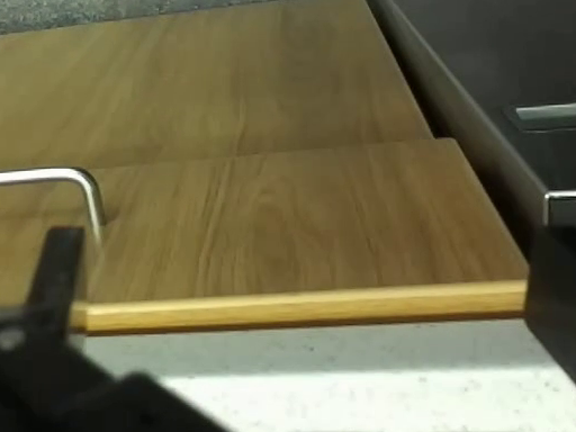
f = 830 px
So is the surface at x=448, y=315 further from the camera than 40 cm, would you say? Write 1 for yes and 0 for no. 0
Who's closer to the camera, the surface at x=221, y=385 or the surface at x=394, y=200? The surface at x=221, y=385.
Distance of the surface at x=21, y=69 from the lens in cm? Around 79.9 cm.
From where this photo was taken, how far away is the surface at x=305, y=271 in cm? Around 32.5 cm.
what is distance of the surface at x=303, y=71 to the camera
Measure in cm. Around 67.2 cm.
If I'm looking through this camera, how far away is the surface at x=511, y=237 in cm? Around 33.8 cm.
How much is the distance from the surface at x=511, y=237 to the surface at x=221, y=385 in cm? Around 13.1 cm.
